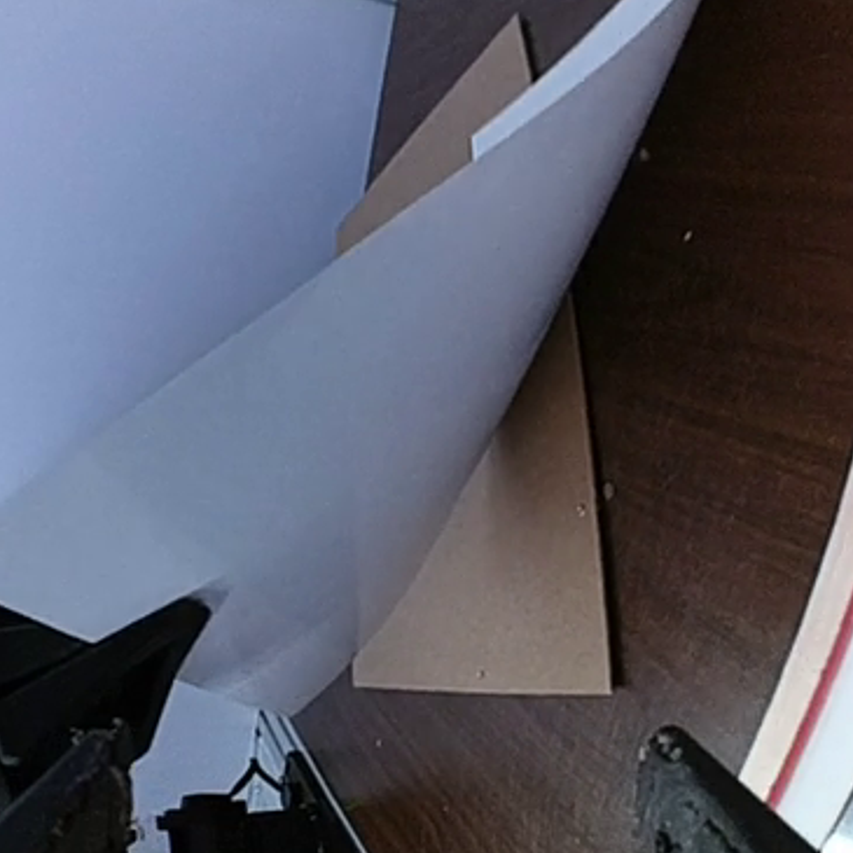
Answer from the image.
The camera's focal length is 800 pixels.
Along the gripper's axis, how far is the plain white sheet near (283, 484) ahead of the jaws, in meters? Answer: 0.121 m
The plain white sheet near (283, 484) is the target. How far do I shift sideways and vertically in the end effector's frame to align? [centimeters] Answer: 2.6 cm left and 3.2 cm down
